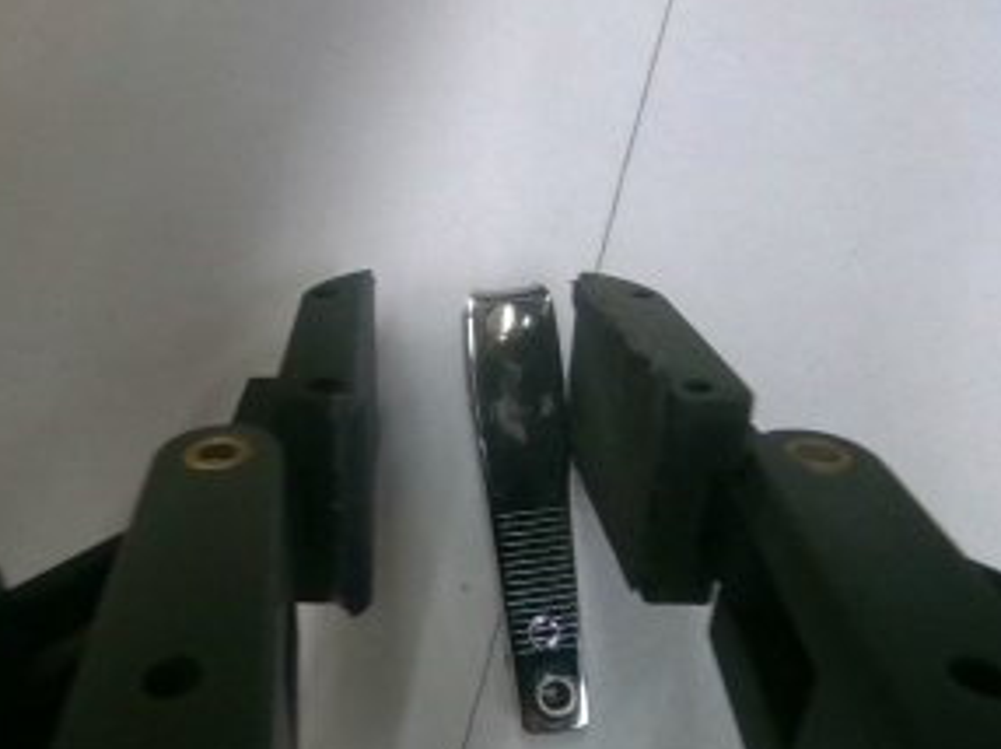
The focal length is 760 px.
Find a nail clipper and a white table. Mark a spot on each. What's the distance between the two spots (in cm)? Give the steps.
Nail clipper: at (523, 512), depth ≈ 9.8 cm
White table: at (117, 197), depth ≈ 11.4 cm
Difference across the image ≈ 7.4 cm
Depth difference = 11.4 − 9.8 = 1.6 cm
Straight-line distance = √(difference across the image² + depth difference²) = √(7.4² + 1.6²) = 7.6 cm
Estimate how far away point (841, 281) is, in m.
0.113
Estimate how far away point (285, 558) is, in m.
0.066
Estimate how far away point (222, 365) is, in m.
0.109
